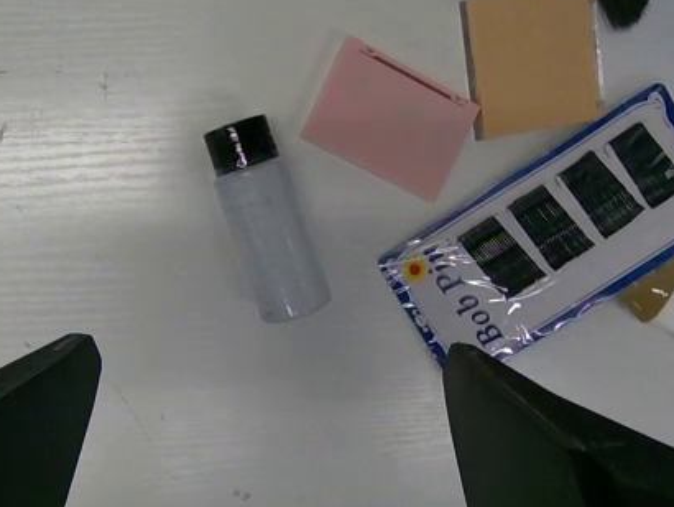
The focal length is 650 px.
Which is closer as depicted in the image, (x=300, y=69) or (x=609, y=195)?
(x=300, y=69)

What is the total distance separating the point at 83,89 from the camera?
284 millimetres

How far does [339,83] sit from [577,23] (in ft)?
0.40

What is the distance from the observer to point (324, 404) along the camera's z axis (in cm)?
32.8

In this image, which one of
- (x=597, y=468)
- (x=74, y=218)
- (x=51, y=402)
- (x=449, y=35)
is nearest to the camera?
(x=597, y=468)

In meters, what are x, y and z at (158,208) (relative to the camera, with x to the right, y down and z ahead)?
(-0.083, -0.021, 0.298)

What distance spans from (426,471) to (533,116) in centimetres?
19.1

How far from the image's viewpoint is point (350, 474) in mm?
336

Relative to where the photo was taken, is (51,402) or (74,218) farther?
(74,218)

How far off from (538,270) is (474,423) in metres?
0.21

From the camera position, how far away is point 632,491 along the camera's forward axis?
0.07 m

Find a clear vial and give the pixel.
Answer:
[265,221]

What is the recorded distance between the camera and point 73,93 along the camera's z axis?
0.28 m

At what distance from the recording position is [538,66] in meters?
0.32

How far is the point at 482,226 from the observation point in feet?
1.07

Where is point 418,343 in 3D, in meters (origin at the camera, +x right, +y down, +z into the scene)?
(0.042, 0.046, 0.335)

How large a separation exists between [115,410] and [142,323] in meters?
0.04

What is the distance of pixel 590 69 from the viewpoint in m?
0.33
